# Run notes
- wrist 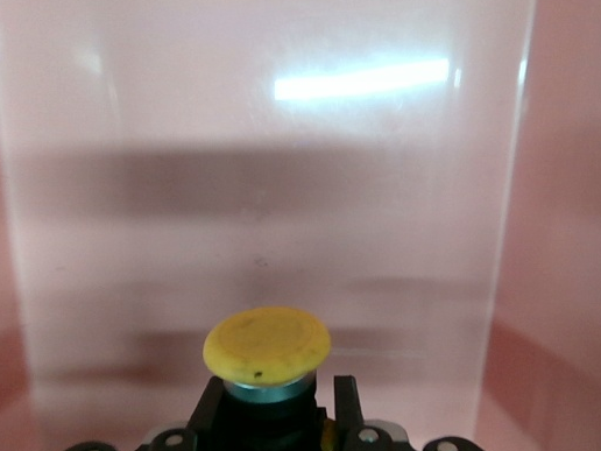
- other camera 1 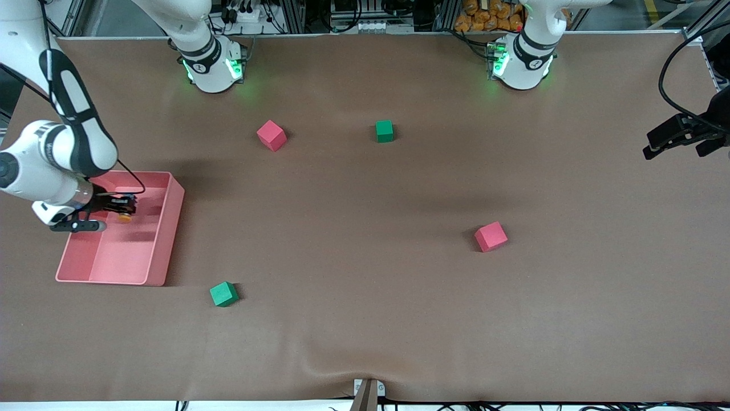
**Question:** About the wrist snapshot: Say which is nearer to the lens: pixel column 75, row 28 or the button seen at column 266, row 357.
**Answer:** The button seen at column 266, row 357.

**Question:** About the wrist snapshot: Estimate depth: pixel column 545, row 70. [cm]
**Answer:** Approx. 16.4 cm.

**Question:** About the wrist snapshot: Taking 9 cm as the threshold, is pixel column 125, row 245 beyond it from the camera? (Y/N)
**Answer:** Y.

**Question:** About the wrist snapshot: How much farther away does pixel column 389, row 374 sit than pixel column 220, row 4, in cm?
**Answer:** Approx. 3.4 cm.

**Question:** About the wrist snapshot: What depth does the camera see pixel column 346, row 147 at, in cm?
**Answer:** Approx. 19.1 cm.

